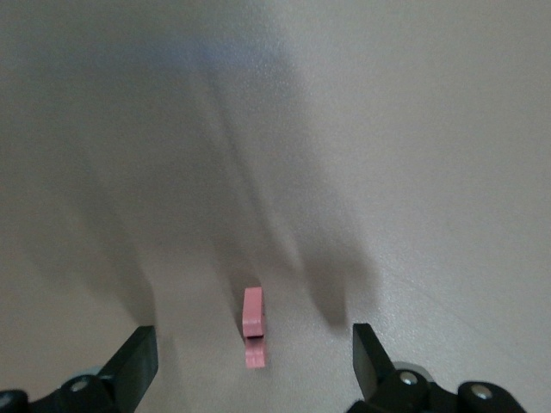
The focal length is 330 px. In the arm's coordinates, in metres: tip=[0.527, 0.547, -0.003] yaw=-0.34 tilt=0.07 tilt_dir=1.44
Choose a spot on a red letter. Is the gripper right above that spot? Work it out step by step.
Red letter: at (253, 327)
Spot straight below the gripper: (255, 329)
Gap right in the image ≈ 0.001 m
Gap up in the image ≈ 0.009 m
Image right, in the arm's axes = (cos(yaw), sin(yaw)) = (cos(-0.34), sin(-0.34)) = (0.943, -0.333)
Image up, in the arm's axes = (-sin(yaw), cos(yaw)) = (0.333, 0.943)
Move = gap right × image right + gap up × image up = 0.001 × (0.943, -0.333) + 0.009 × (0.333, 0.943) = (0.004, 0.008) m
Target = tip + move = (0.527, 0.547) + (0.004, 0.008) = (0.531, 0.555) m
Distance to move = √(0.004² + 0.008²) = 0.009 m
Lined up (within 0.02 m)? 0.009 < 0.02, so yes
